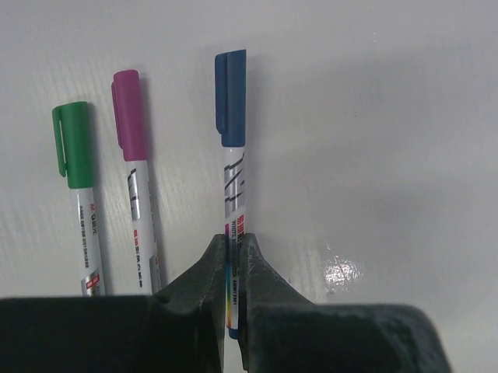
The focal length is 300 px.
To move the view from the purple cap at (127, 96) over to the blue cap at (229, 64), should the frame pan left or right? right
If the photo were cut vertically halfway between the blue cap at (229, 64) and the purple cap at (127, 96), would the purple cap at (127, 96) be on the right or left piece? left
